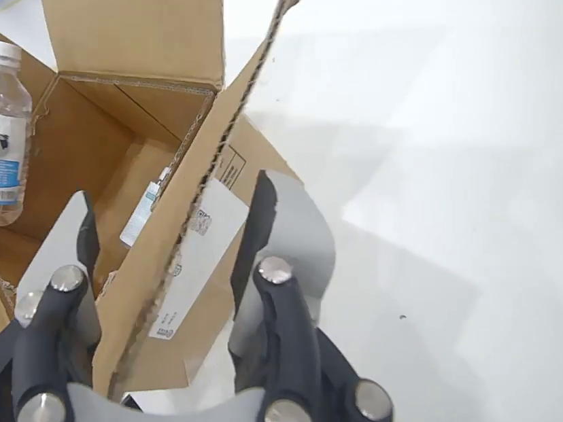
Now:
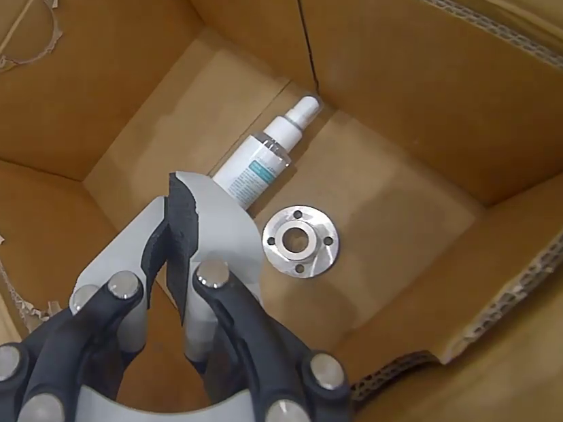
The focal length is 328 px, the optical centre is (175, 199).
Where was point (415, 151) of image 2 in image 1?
hidden
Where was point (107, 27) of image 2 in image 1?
[68, 143]
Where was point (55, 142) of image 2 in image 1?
[44, 218]
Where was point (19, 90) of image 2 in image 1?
hidden
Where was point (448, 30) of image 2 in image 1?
[166, 96]
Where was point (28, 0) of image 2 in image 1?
hidden
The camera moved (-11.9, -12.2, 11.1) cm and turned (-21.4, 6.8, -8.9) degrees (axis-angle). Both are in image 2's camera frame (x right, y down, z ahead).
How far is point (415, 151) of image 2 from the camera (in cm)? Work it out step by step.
Match in image 1: hidden, so can't triangulate
Estimated depth ≈ 21.7 cm
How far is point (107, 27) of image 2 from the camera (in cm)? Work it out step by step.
Match in image 1: (68, 143)
Lens distortion: small
Corrected for the turn = (68, 143) rotated by (21.4, -6.8, 8.9) degrees = (24, -30)
Parallax in x = 24 − 107 = -83 px
Pixels from centre = 24 − 175 = -151 px
Depth = (focal length × move right − pixels from centre × move ahead) ÷ parallax = (328 × (-11.9) − (-151) × 11.1) ÷ (-83) = (-3903.2 − (-1676.1)) ÷ (-83) = -2227.1 ÷ (-83) = 26.8 cm
